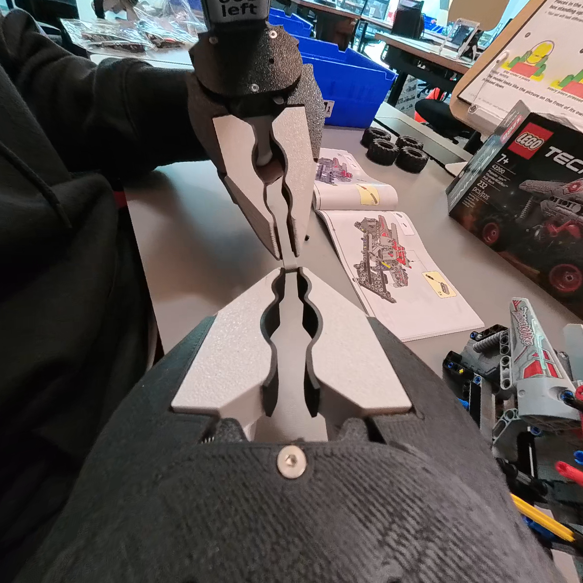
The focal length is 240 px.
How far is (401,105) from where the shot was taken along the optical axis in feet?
7.523

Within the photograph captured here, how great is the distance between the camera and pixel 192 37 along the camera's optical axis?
729 mm

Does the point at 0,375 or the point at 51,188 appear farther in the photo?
the point at 51,188

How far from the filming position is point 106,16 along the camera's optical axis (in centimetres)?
73.7

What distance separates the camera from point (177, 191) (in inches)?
11.49

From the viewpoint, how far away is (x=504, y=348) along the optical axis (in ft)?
0.531

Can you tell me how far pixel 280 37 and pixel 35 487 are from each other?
319 millimetres

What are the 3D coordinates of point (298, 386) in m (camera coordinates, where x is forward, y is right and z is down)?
(0.180, 0.005, 0.070)

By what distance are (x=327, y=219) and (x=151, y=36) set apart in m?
0.767

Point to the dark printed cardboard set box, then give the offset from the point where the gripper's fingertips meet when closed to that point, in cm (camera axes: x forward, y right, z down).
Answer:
(530, 205), offset (15.0, 29.6, -9.3)

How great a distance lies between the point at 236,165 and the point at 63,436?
0.650ft

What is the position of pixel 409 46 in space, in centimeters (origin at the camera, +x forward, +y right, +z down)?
(160.7, 77.7, -161.1)

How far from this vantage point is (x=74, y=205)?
0.580 feet

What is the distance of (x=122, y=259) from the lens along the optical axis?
0.729 feet

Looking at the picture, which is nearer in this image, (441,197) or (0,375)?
(0,375)

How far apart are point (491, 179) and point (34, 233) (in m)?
0.475

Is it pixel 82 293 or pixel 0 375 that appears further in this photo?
pixel 82 293

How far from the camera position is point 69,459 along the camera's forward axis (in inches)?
5.90
